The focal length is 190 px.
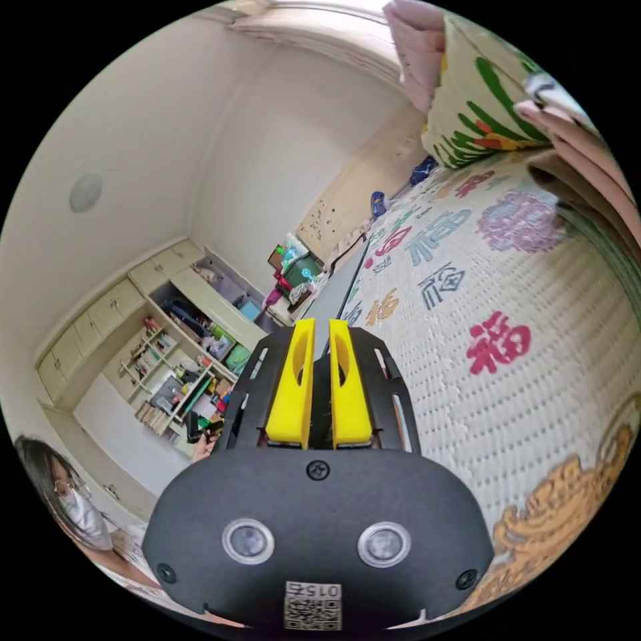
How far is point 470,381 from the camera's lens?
13.9 cm

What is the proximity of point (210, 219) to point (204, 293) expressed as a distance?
1.68m

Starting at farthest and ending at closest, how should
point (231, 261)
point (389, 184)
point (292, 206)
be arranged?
point (231, 261), point (292, 206), point (389, 184)

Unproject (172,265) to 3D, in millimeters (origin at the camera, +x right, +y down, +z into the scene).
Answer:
(-3334, -1254, 3412)

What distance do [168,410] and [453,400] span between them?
3.84 meters

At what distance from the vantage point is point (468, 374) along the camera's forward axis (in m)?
0.14

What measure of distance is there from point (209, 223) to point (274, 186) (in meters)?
1.94

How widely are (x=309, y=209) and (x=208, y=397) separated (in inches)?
157.39

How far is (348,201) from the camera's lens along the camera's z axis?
8.090 feet

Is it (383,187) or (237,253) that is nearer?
(383,187)

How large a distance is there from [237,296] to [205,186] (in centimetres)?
271.2

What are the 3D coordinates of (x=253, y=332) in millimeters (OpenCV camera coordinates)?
(-1498, 266, 4027)

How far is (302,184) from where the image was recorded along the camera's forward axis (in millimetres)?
2610

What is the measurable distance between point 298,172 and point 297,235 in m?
1.08

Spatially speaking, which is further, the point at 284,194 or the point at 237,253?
the point at 237,253

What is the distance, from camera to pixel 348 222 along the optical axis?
2.62 meters

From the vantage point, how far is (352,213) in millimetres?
2529

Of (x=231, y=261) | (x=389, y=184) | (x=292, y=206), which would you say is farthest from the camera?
(x=231, y=261)

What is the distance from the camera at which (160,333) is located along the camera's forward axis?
3257 millimetres

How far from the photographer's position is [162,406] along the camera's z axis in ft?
7.76

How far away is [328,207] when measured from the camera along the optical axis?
2653 mm

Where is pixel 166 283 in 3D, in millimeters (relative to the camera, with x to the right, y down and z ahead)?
(-3251, -808, 3184)
